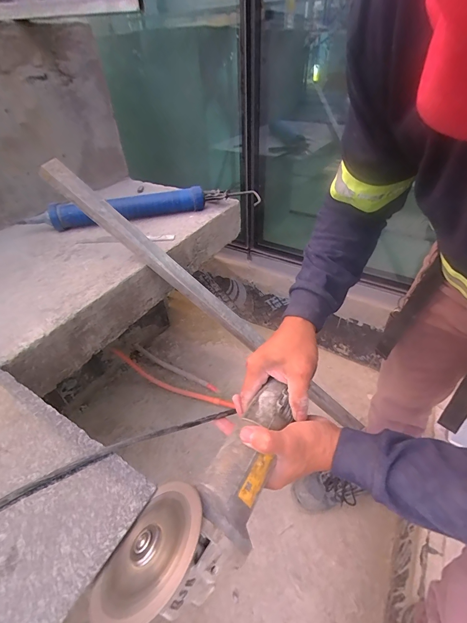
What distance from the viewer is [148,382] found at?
1.28m

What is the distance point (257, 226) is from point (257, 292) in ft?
1.01

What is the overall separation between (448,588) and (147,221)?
0.88m

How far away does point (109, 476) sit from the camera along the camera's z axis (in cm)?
30.0

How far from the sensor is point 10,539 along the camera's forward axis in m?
0.26

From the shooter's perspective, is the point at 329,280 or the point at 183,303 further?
the point at 183,303

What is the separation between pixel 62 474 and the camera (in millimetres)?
300

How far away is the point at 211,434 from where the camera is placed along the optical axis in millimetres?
1082

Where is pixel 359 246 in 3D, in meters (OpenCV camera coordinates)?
(0.172, -0.089, 0.406)

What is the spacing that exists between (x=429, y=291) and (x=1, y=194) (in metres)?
1.00

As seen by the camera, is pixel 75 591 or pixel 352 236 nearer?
pixel 75 591

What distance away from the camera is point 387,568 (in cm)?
79.5

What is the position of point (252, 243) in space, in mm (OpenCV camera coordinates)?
(79, -278, 1210)

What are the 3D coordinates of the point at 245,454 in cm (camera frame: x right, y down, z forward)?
(1.2, 14.5, 30.1)

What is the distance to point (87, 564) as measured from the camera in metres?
0.25

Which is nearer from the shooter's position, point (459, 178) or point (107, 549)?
point (459, 178)

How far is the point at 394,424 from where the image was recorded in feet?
2.46

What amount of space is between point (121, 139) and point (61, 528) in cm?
106.1

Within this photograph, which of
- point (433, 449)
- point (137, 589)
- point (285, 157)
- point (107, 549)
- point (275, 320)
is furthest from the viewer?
point (275, 320)

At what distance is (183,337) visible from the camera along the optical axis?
1.48 metres

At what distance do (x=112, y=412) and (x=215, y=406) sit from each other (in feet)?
1.40

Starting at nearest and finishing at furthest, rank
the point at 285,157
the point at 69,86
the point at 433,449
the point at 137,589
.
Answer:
the point at 137,589 → the point at 433,449 → the point at 69,86 → the point at 285,157

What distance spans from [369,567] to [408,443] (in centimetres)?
77.5
